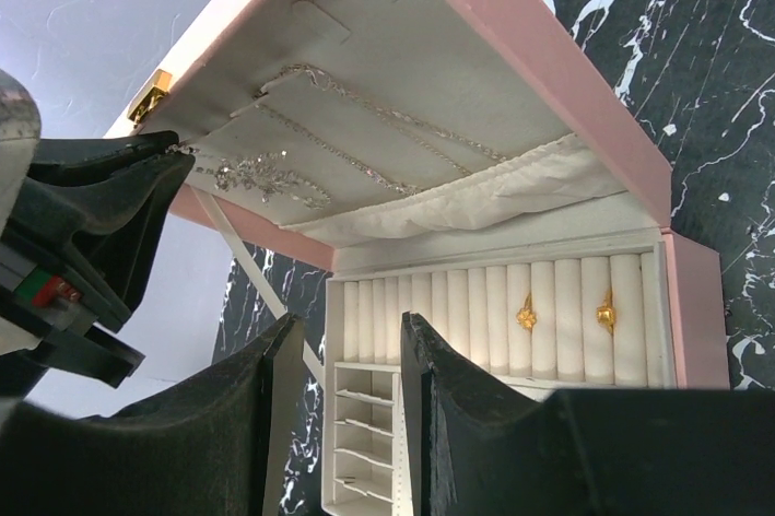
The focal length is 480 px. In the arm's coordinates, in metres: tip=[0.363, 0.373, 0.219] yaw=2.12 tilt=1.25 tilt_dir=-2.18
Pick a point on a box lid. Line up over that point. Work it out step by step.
Box lid: at (415, 93)
Going straight down, the gripper lands at: (348, 323)
Gap right in the image ≈ 0.017 m
Gap up in the image ≈ 0.078 m
Image right, in the arm's axes = (cos(yaw), sin(yaw)) = (cos(2.12), sin(2.12)) = (-0.522, 0.853)
Image up, in the arm's axes = (-sin(yaw), cos(yaw)) = (-0.853, -0.522)
Move = gap right × image right + gap up × image up = 0.017 × (-0.522, 0.853) + 0.078 × (-0.853, -0.522) = (-0.075, -0.026) m
New position = tip + move = (0.363, 0.373) + (-0.075, -0.026) = (0.288, 0.347) m
Length of the move = √((-0.075)² + (-0.026)²) = 0.079 m
Lined up already (within 0.02 m)? 0.079 ≥ 0.02, so no
